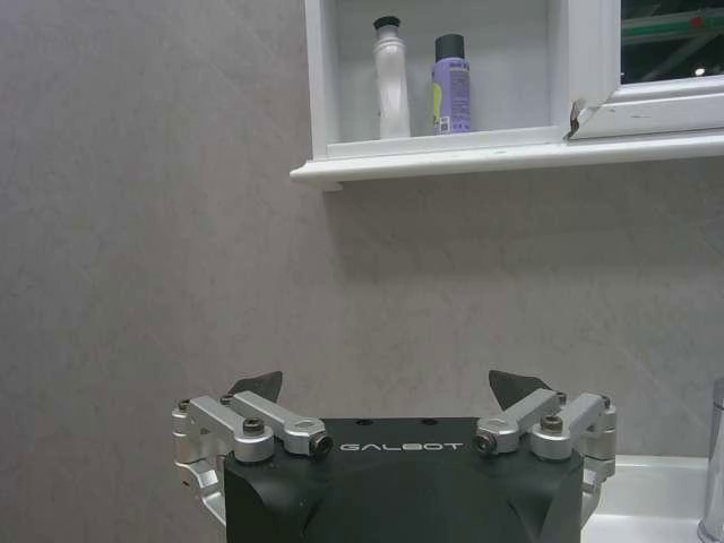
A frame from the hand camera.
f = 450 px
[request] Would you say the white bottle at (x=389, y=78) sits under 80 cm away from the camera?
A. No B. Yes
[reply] B
